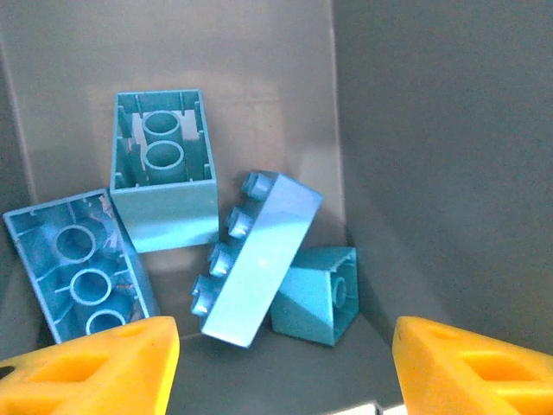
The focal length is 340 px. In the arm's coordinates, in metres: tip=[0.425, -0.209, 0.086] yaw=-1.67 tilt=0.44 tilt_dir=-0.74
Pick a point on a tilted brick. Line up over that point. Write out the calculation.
Tilted brick: pixel (268, 251)
Going straight down, the gripper lands at: (262, 296)
Offset right in the image ≈ 0.002 m
Offset up in the image ≈ 0.017 m
Image right, in the arm's axes = (cos(yaw), sin(yaw)) = (cos(-1.67), sin(-1.67)) = (-0.099, -0.995)
Image up, in the arm's axes = (-sin(yaw), cos(yaw)) = (0.995, -0.099)
Move = offset right * image right + offset up * image up = 0.002 * (-0.099, -0.995) + 0.017 * (0.995, -0.099) = (0.017, -0.004) m
New position = tip + move = (0.425, -0.209) + (0.017, -0.004) = (0.442, -0.213) m
Length of the move = sqrt(0.017^2 + (-0.004)^2) = 0.017 m
Already lined up (within 0.02 m)? 0.017 < 0.02, so yes
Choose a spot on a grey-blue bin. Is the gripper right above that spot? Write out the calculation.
Grey-blue bin: pixel (432, 130)
Going straight down, the gripper lands at: (262, 296)
Offset right in the image ≈ 0.044 m
Offset up in the image ≈ 0.057 m
Image right, in the arm's axes = (cos(yaw), sin(yaw)) = (cos(-1.67), sin(-1.67)) = (-0.099, -0.995)
Image up, in the arm's axes = (-sin(yaw), cos(yaw)) = (0.995, -0.099)
Move = offset right * image right + offset up * image up = 0.044 * (-0.099, -0.995) + 0.057 * (0.995, -0.099) = (0.052, -0.049) m
New position = tip + move = (0.425, -0.209) + (0.052, -0.049) = (0.477, -0.258) m
Length of the move = sqrt(0.052^2 + (-0.049)^2) = 0.071 m
Lined up (within 0.02 m)? 0.071 >= 0.02, so no
